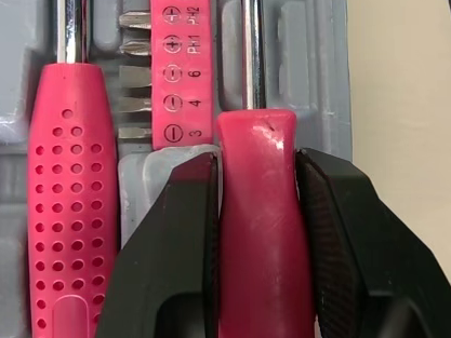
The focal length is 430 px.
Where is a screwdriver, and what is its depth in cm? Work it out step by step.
Position in the image: (71, 150)
Edges: (30, 128), (113, 128)
Apparent span = 113 - 30 = 83 px
Actual span ≈ 2.0 cm
Depth = focal length * actual span / apparent span = 430 * 2.0 / 83 = 10.4 cm
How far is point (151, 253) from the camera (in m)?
0.064
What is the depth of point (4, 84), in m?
0.107
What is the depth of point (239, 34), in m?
0.117
